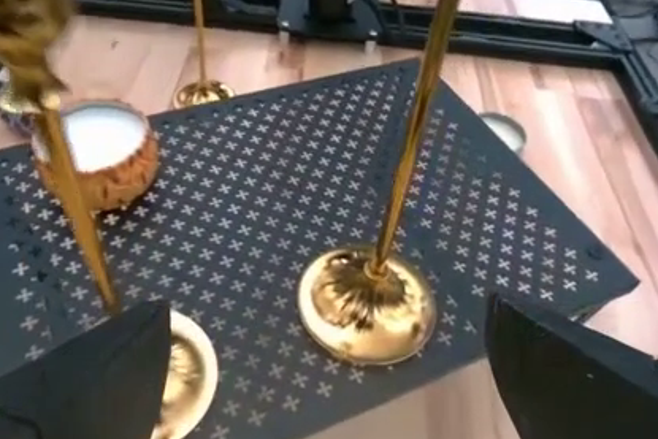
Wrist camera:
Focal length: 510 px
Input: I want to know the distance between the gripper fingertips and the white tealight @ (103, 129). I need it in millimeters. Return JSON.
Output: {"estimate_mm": 205}
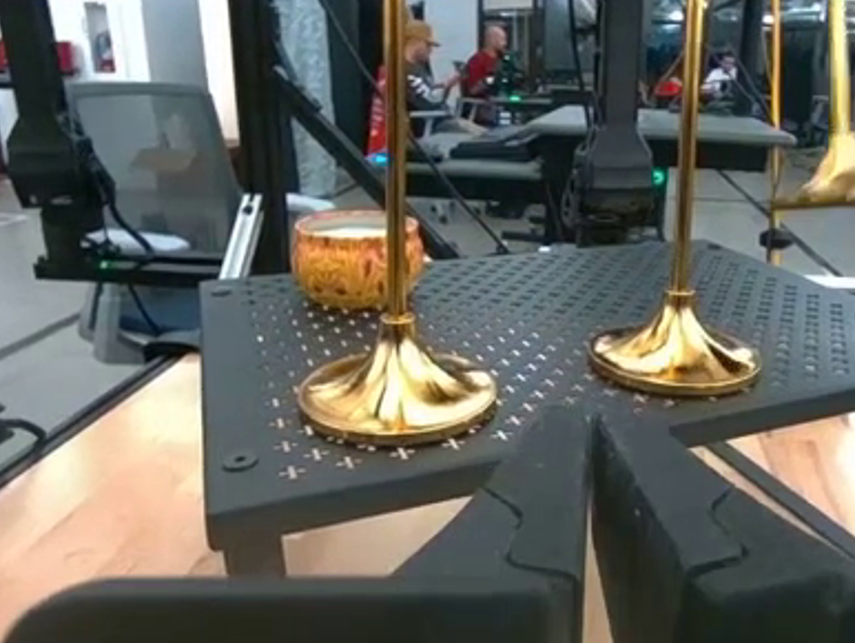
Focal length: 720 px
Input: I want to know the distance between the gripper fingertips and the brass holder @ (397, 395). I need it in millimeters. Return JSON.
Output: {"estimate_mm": 129}
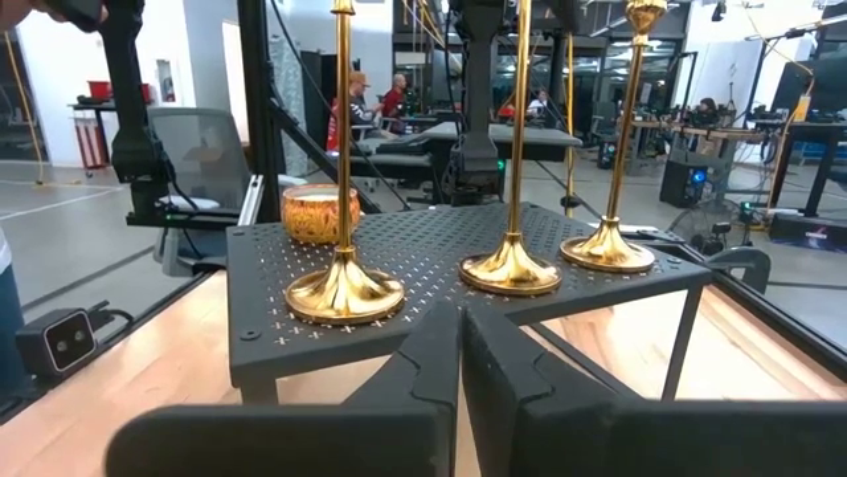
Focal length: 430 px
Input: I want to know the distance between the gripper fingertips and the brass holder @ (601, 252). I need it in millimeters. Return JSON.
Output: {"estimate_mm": 235}
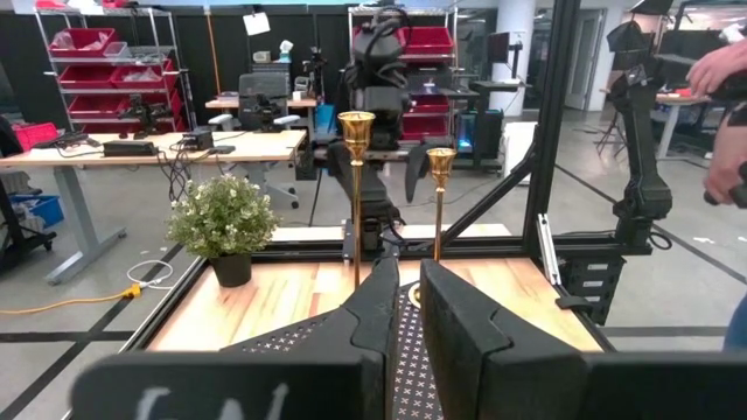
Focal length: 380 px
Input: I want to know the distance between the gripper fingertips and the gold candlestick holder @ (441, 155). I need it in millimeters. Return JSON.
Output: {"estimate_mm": 398}
